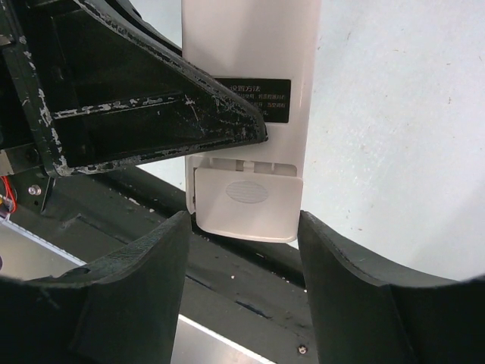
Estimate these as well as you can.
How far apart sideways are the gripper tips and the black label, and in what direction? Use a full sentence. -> To line the gripper up with the black label, it needs to move 1.0 cm to the right.
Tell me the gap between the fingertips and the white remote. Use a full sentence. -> The distance separating the white remote from the fingertips is 7.9 cm.
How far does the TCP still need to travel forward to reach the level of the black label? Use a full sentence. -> To be level with the black label, the gripper must still advance 2.1 cm.
